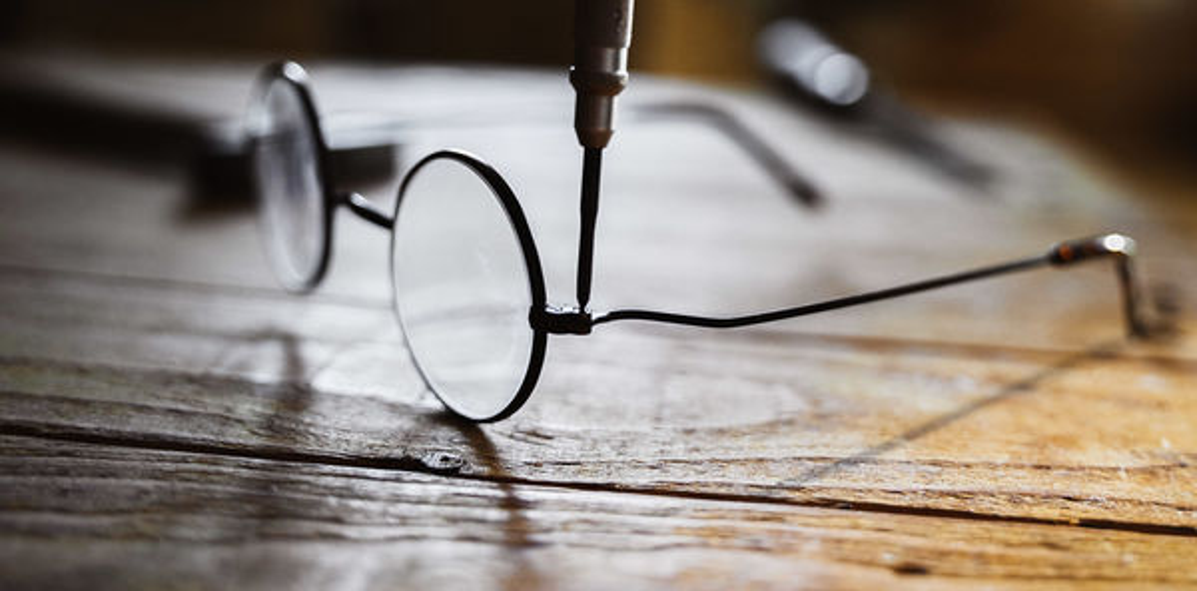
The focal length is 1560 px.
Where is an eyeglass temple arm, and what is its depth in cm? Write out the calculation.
Location: (1034, 262)
Edge pixels: (591, 322), (1130, 266)
Apparent size = sqrt((1130 - 591)^2 + (322 - 266)^2) = 542 px
True size ≈ 9.6 cm
Depth = focal length * true size / apparent size = 1560 * 9.6 / 542 = 27.6 cm
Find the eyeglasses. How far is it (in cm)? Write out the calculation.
Location: (495, 254)
Edge pixels: (264, 222), (1142, 334)
Apparent size = sqrt((1142 - 264)^2 + (334 - 222)^2) = 885 px
True size ≈ 13.7 cm
Depth = focal length * true size / apparent size = 1560 * 13.7 / 885 = 24.1 cm
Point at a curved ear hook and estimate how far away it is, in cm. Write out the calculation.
Location: (1122, 268)
Edge pixels: (1082, 238), (1150, 334)
Apparent size = sqrt((1150 - 1082)^2 + (334 - 238)^2) = 118 px
True size ≈ 2.1 cm
Depth = focal length * true size / apparent size = 1560 * 2.1 / 118 = 27.8 cm
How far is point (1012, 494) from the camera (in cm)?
22.4
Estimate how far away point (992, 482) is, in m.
0.227
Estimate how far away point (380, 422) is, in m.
0.234
